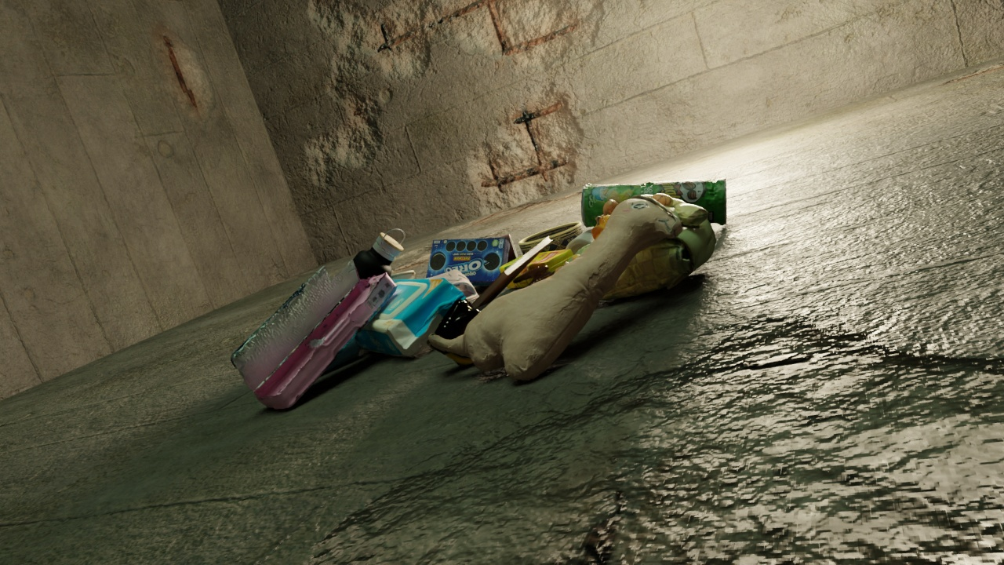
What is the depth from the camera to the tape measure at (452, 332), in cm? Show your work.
Opposite edges: (478, 309), (447, 356)
True span parallel to the image plane ≈ 6.3 cm
Span in pixels = √((478 - 447)² + (356 - 309)²) = 56 px
Focal length ≈ 720 px
Distance = focal length · true span / span in pixels = 720 · 6.3 / 56 = 81.0 cm
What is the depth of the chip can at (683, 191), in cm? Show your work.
Opposite edges: (581, 204), (726, 201)
True span parallel to the image plane ≈ 22.9 cm
Span in pixels = √((726 - 581)² + (204 - 201)²) = 145 px
Distance = focal length · true span / span in pixels = 720 · 22.9 / 145 = 113.7 cm
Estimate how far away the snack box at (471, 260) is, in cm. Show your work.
Opposite edges: (428, 263), (516, 257)
True span parallel to the image plane ≈ 15.4 cm
Span in pixels = √((516 - 428)² + (263 - 257)²) = 88 px
Distance = focal length · true span / span in pixels = 720 · 15.4 / 88 = 126.0 cm
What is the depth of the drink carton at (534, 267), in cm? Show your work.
Opposite edges: (503, 271), (572, 251)
True span parallel to the image plane ≈ 11.4 cm
Span in pixels = √((572 - 503)² + (271 - 251)²) = 72 px
Distance = focal length · true span / span in pixels = 720 · 11.4 / 72 = 114.0 cm
